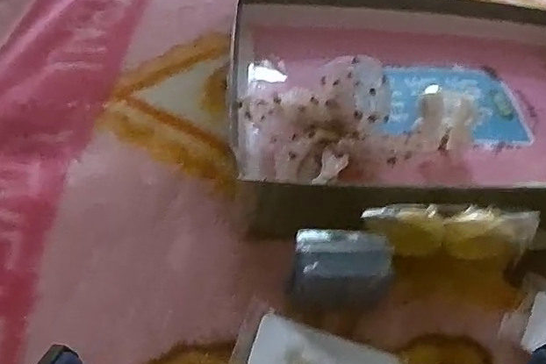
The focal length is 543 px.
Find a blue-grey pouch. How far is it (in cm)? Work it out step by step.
Pixel: (336, 267)
Opposite edges: (291, 272), (393, 272)
Size in pixels = 393 - 291 = 102 px
Physical size ≈ 4.4 cm
Distance = focal length * physical size / size in pixels = 543 * 4.4 / 102 = 23.4 cm
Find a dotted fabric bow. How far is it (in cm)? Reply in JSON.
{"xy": [317, 119], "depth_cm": 30.4}
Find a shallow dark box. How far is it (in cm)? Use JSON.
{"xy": [317, 207], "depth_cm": 26.1}
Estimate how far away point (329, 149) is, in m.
0.295
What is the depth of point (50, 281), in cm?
24.6
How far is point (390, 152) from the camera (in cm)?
28.4
